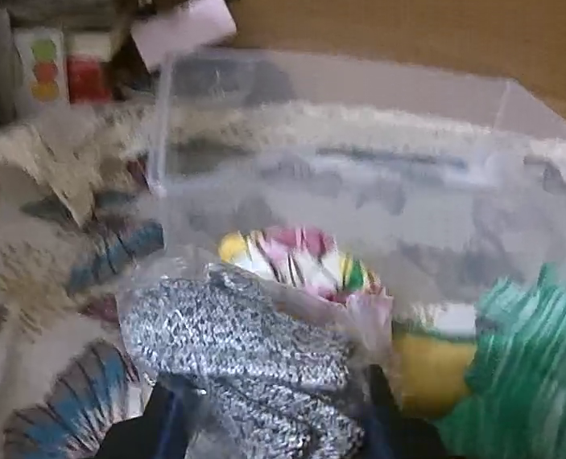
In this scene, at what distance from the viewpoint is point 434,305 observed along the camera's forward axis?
0.777ft

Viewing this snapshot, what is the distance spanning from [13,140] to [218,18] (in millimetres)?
174

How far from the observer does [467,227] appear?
25.6 cm

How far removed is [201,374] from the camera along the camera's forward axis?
97 millimetres

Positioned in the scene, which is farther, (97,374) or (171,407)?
(97,374)

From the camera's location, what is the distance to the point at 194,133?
0.330m

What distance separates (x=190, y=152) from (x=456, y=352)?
0.227m

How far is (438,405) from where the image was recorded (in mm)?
155

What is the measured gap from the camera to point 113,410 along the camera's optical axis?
16.7 cm

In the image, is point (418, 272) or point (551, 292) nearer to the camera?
point (551, 292)

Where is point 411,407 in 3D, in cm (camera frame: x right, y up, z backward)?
(4.4, -6.1, -15.8)

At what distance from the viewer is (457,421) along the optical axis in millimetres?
135

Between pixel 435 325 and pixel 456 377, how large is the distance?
7.1 cm

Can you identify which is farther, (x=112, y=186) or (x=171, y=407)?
(x=112, y=186)

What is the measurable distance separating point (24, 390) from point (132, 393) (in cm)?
4.3

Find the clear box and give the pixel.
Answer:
[395,171]

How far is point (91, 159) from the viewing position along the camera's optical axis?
0.268m

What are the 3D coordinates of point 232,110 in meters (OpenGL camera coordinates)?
(-0.035, 0.083, -0.336)

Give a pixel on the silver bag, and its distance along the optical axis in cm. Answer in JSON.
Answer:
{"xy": [250, 370], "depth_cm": 9.7}
